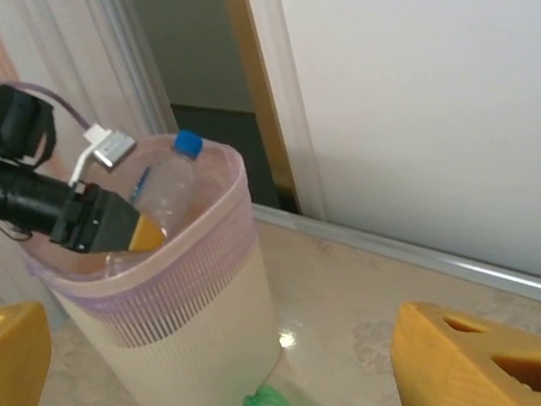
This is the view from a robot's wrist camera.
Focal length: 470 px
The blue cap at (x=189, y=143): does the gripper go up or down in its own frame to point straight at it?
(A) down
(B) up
(A) down
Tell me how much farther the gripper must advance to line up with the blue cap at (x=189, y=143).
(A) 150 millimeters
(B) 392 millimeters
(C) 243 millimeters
(B) 392 millimeters
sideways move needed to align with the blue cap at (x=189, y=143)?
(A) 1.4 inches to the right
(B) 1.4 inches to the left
(B) 1.4 inches to the left
